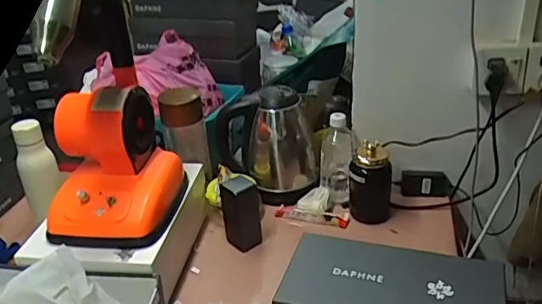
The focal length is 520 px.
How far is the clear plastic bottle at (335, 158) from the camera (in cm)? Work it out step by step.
Endpoints: (342, 112), (332, 202)
True size ≈ 17.9 cm
Apparent size = √((342 - 332)² + (202 - 112)²) = 91 px
Depth = focal length × true size / apparent size = 520 × 17.9 / 91 = 102.3 cm
